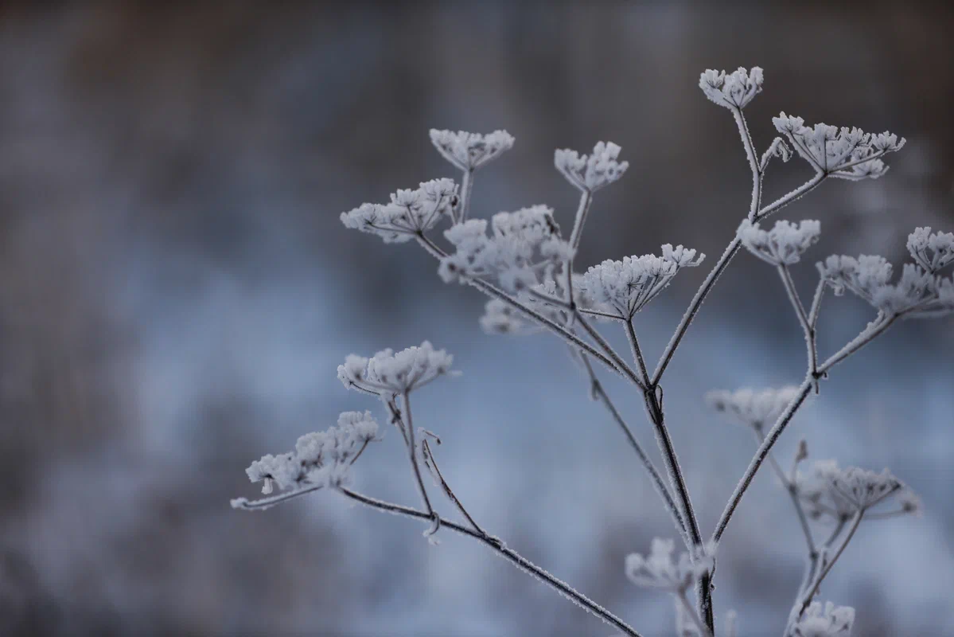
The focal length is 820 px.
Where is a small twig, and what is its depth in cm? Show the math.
Pixel: (447, 487)
Edge pixels: (421, 441), (482, 535)
Size in the image = sqrt((482 - 421)^2 + (535 - 441)^2) = 112 px
True size: about 3.9 cm
Distance from the camera = focal length * true size / size in the image = 820 * 3.9 / 112 = 28.6 cm
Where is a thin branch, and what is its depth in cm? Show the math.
Pixel: (639, 451)
Edge pixels: (582, 354), (691, 545)
Size in the image = sqrt((691 - 582)^2 + (545 - 354)^2) = 220 px
True size: about 7.4 cm
Distance from the camera = focal length * true size / size in the image = 820 * 7.4 / 220 = 27.6 cm
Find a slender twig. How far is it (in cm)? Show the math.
Pixel: (526, 310)
Edge pixels: (417, 239), (631, 373)
Size in the image = sqrt((631 - 417)^2 + (373 - 239)^2) = 252 px
True size: about 8.1 cm
Distance from the camera = focal length * true size / size in the image = 820 * 8.1 / 252 = 26.4 cm
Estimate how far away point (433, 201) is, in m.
0.268
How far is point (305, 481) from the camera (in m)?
0.252
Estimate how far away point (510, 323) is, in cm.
26.4
